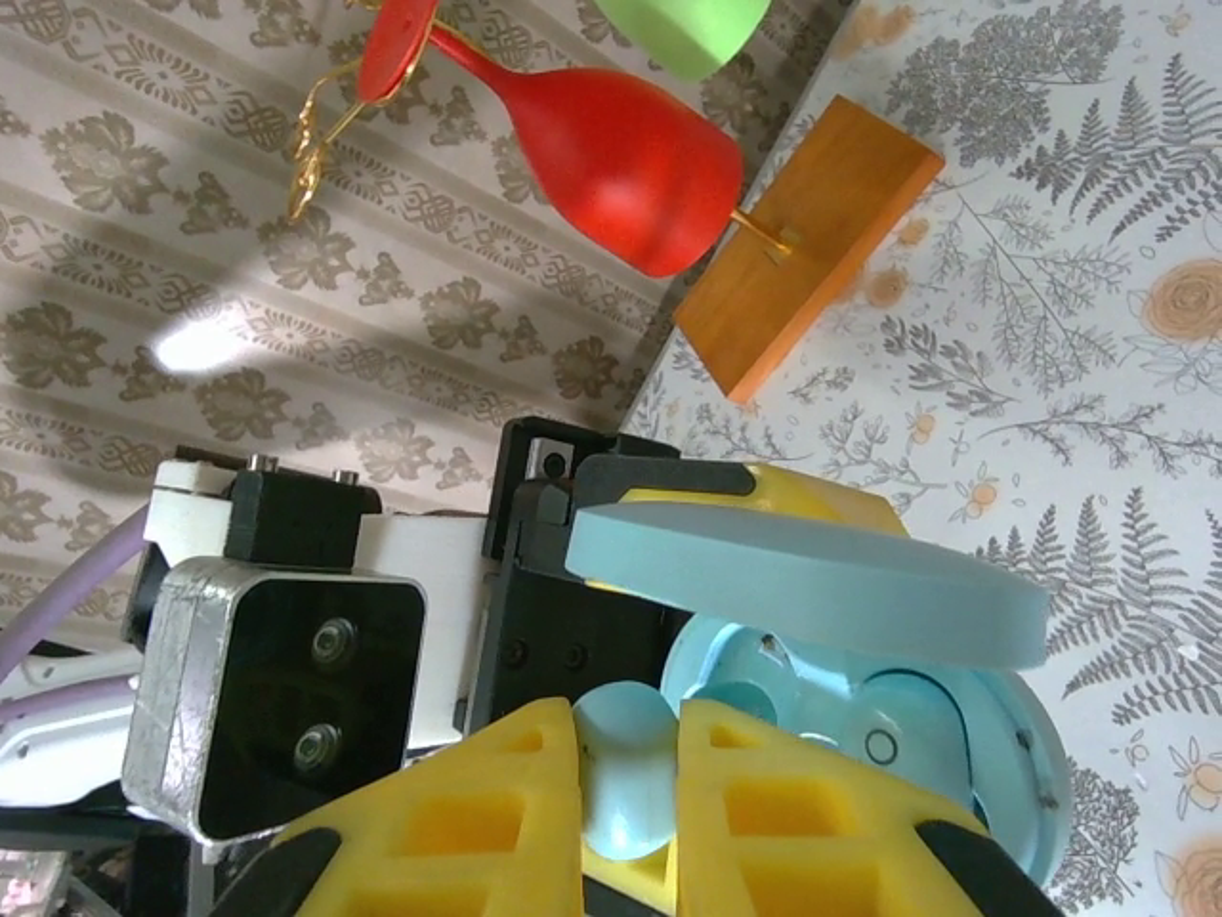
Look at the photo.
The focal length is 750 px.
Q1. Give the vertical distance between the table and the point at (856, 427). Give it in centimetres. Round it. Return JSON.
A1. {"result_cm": 0}

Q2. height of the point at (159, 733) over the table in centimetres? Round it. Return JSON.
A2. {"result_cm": 36}

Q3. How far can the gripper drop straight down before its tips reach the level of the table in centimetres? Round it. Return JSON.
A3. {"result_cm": 32}

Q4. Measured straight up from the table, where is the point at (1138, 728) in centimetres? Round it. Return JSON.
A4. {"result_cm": 0}

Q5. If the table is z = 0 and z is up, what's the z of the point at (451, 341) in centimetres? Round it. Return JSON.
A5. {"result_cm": 15}

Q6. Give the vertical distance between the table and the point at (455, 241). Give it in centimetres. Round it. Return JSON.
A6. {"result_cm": 19}

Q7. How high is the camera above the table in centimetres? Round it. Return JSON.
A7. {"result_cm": 38}

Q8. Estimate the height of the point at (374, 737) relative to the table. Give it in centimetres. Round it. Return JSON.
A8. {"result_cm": 33}

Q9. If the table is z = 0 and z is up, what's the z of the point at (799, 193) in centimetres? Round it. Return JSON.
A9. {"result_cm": 2}

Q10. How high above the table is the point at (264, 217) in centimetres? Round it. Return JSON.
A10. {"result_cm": 33}

